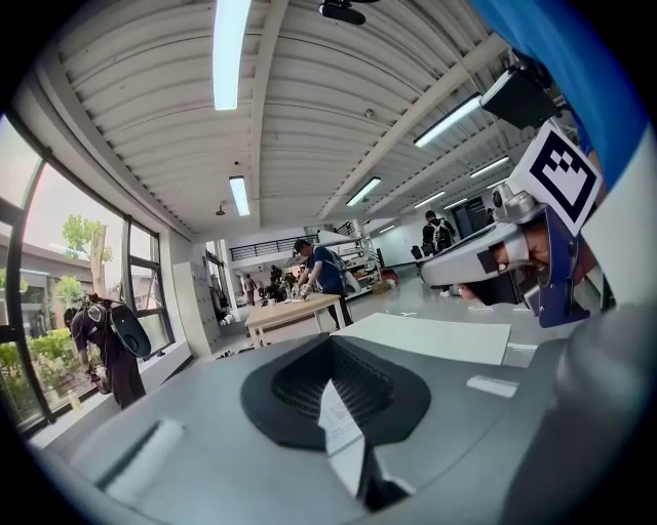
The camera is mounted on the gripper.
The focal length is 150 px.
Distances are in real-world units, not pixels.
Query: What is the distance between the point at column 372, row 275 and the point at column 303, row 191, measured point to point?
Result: around 326.7 cm
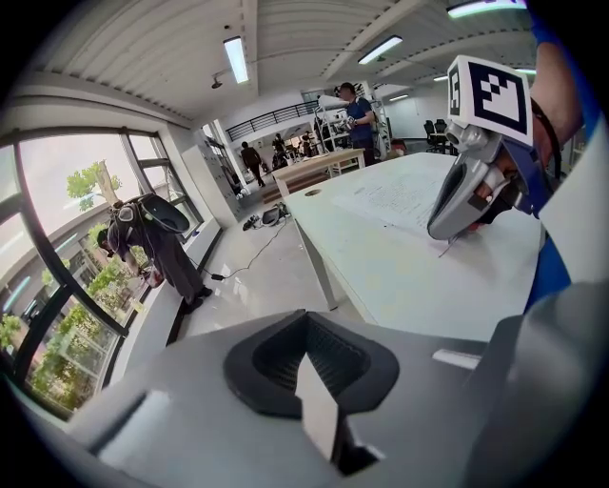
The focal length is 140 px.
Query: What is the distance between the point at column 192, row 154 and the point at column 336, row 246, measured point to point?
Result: around 339.9 cm
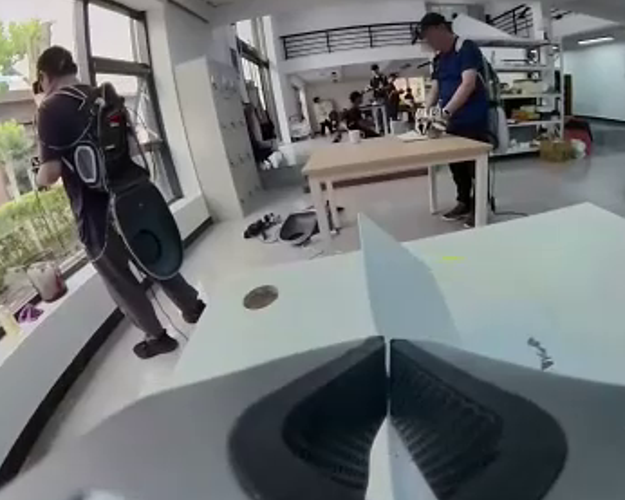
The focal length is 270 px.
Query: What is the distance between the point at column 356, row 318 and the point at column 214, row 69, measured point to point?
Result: around 335.8 cm
